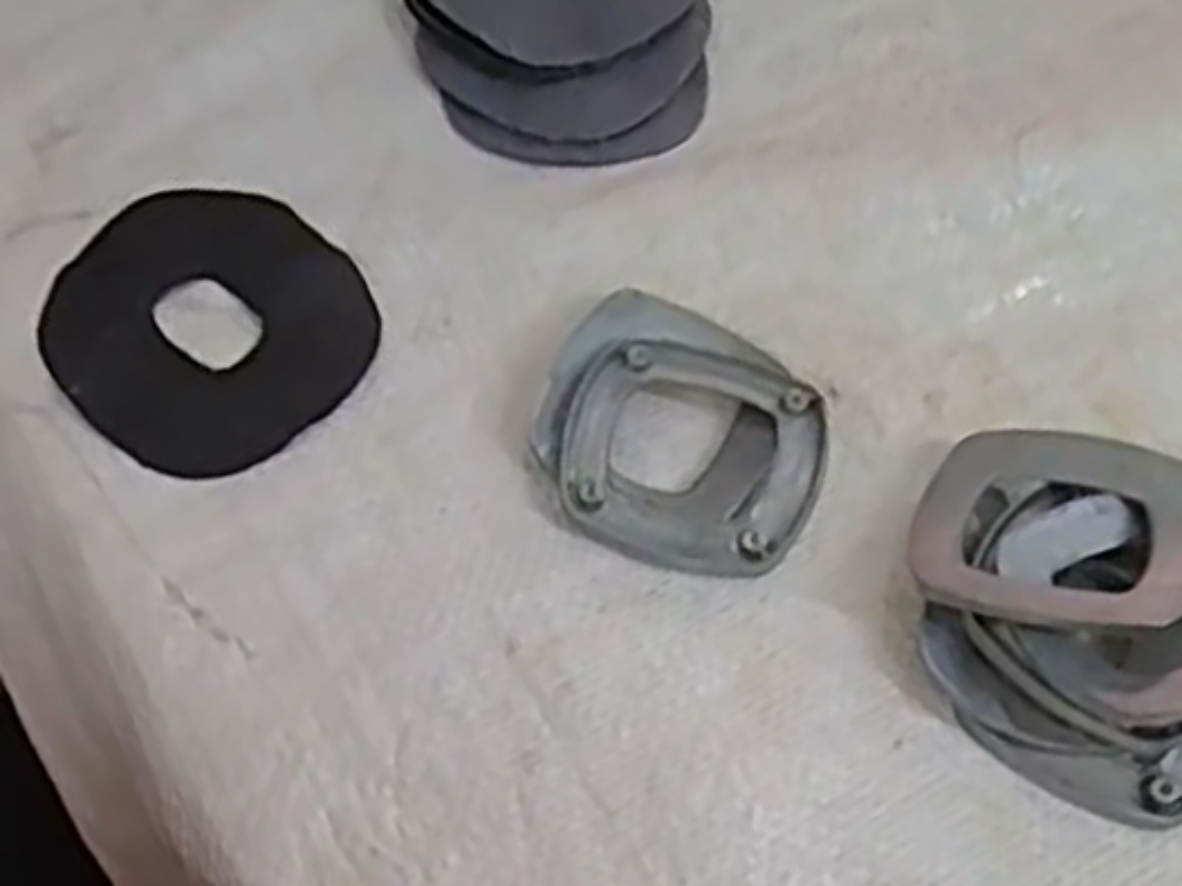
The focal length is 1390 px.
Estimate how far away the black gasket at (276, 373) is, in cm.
35.7
